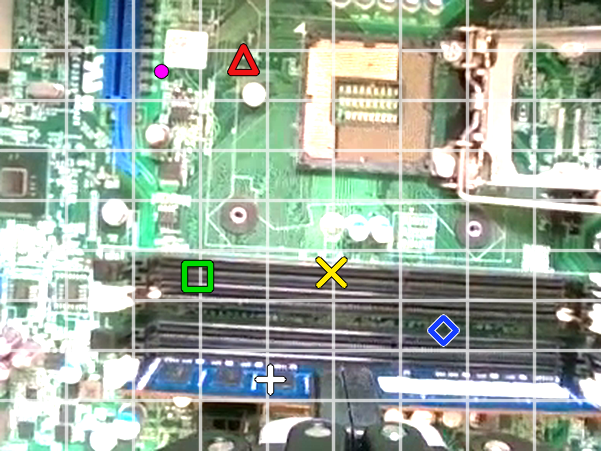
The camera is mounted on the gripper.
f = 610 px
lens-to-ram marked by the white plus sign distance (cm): 17.7
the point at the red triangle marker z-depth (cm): 18.8
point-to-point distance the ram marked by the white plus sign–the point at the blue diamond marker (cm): 5.6
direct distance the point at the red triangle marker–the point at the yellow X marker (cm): 7.2
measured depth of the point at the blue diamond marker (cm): 19.1
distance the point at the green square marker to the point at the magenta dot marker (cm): 6.5
